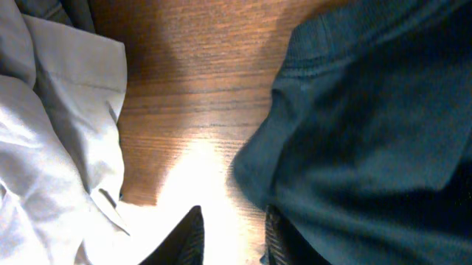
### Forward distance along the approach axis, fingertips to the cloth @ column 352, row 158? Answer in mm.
31mm

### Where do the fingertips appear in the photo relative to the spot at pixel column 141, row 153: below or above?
below

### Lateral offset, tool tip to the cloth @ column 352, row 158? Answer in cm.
right: 5.9cm

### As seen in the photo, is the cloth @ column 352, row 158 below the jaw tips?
no

